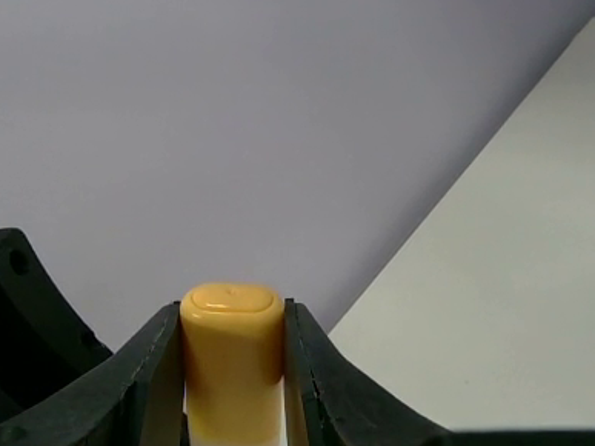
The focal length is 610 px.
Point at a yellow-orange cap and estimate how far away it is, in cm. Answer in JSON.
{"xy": [231, 322], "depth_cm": 12.7}
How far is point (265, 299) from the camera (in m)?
0.132
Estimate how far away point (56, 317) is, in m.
0.172
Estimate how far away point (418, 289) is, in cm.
58.9
